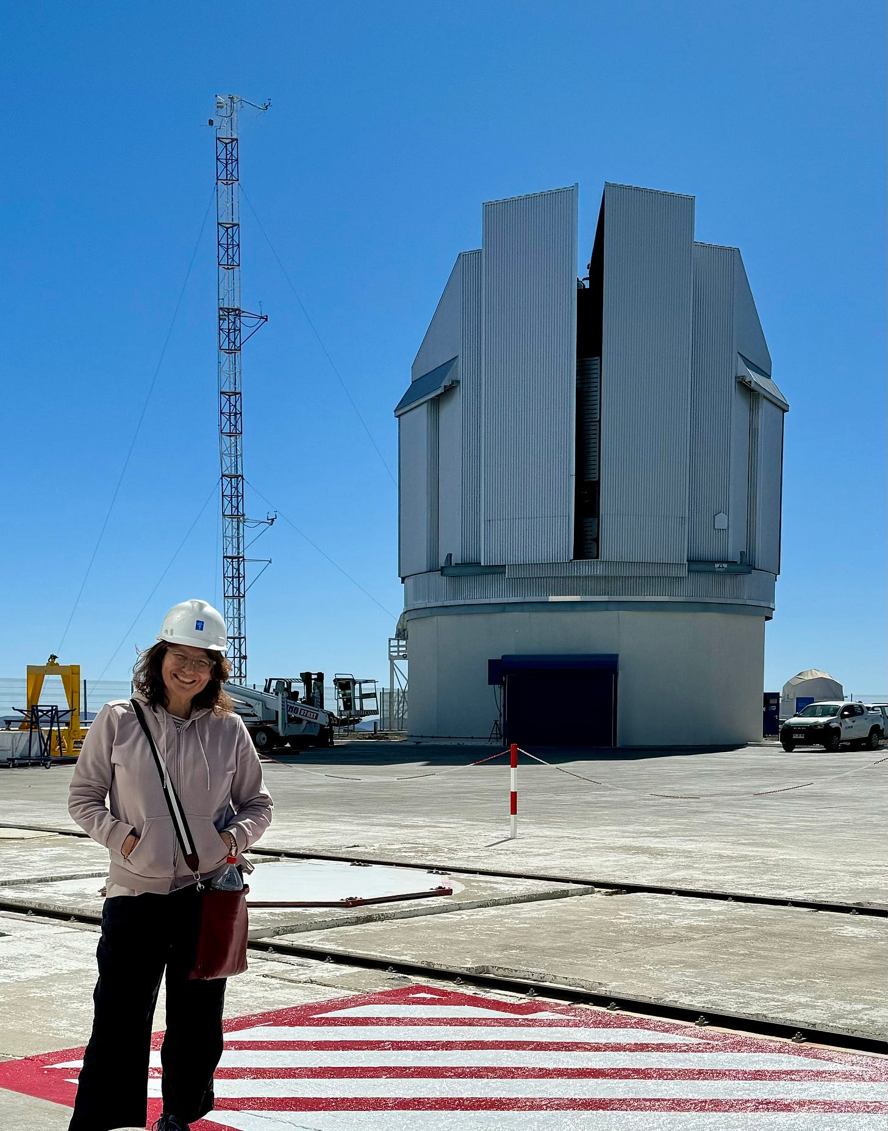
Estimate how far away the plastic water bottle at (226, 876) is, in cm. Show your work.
Opposite edges: (210, 885), (243, 885)
Physical size ~ 11.7 cm
Apparent size = 243 - 210 = 33 px
Focal length ~ 1290 px
Distance from the camera = focal length * physical size / apparent size = 1290 * 11.7 / 33 = 457.4 cm
